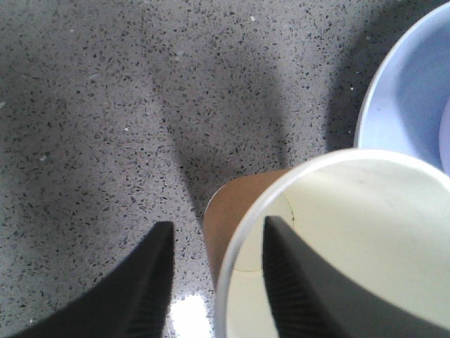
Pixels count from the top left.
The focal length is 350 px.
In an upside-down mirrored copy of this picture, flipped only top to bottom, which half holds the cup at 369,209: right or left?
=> right
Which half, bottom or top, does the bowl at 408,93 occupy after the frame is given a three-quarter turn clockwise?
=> top
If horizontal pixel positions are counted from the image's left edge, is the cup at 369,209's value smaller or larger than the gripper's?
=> larger
